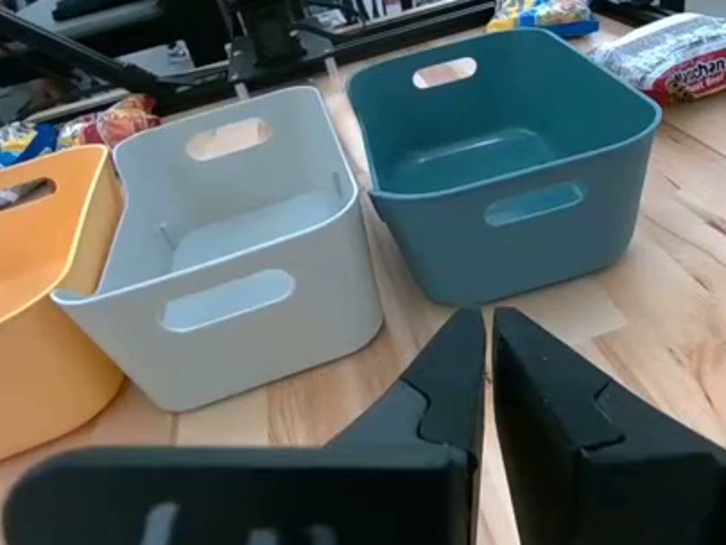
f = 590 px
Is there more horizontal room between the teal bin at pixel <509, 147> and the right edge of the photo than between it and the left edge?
no
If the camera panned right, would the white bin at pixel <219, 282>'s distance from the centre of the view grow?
yes
